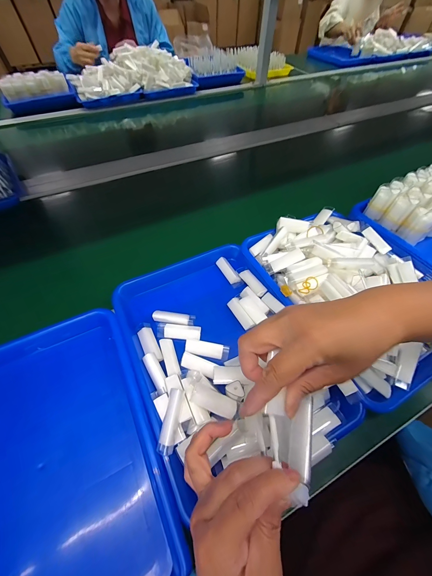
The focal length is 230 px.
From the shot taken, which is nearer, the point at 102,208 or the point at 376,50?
the point at 102,208

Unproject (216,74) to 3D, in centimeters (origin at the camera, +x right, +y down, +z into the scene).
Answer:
(0.4, -92.0, 99.6)

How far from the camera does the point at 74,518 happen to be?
0.354 metres

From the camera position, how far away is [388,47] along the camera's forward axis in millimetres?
1214

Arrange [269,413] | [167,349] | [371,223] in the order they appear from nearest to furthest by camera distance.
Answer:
[269,413] → [167,349] → [371,223]

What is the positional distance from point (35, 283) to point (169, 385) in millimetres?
864

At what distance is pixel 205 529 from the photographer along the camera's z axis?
0.156 m

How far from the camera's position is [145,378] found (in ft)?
0.994

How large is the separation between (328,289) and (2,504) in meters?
0.522

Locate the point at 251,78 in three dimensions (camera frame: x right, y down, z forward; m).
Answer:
(0.165, -0.971, 1.075)

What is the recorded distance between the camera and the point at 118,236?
3.730ft

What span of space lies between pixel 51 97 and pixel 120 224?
0.500 meters

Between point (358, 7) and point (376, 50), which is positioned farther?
point (358, 7)

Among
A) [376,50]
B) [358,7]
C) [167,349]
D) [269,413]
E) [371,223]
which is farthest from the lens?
[358,7]

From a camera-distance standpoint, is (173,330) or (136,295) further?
(136,295)

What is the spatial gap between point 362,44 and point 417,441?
174.3 cm

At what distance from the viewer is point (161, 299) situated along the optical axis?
414 mm

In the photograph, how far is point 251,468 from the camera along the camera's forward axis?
0.169 meters

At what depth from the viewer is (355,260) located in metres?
0.363

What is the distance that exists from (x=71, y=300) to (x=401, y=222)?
3.733ft

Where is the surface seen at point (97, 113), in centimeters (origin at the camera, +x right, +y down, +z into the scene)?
(-45.4, -66.5, 88.4)

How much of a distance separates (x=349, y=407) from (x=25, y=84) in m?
1.289

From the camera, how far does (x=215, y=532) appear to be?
150mm
